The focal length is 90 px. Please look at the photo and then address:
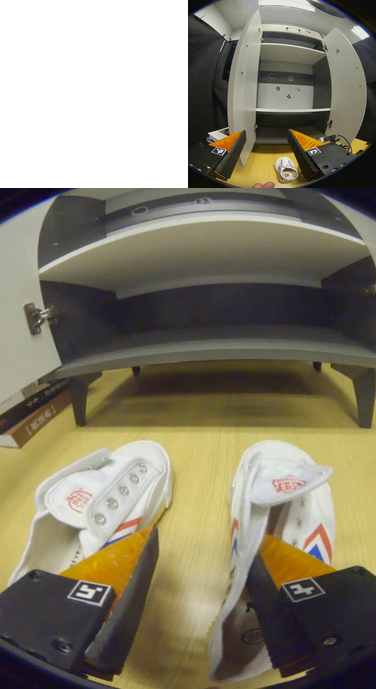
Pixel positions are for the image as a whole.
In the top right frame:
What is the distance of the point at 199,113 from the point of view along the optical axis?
47.4 cm

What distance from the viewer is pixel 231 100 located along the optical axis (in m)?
0.136

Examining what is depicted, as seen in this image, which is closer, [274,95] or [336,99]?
[336,99]

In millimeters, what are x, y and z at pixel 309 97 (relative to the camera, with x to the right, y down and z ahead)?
(234, 37, 665)

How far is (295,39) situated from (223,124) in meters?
1.216

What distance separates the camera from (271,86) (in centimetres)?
60.8

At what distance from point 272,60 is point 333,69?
1.436ft

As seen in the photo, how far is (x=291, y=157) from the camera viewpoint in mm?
324

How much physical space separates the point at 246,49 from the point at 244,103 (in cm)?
17.4

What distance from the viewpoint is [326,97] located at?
0.486 m

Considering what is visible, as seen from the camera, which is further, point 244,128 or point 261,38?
point 261,38

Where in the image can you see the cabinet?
(291, 111)

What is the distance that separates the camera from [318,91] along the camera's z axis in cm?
58.6

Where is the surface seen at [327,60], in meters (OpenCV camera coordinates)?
(0.314, -0.253, 0.459)

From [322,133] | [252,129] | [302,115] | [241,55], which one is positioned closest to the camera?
[241,55]

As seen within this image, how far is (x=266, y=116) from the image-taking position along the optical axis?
1.843ft

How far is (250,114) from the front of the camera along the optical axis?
275mm

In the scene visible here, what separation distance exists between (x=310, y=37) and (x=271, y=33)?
11.79 inches
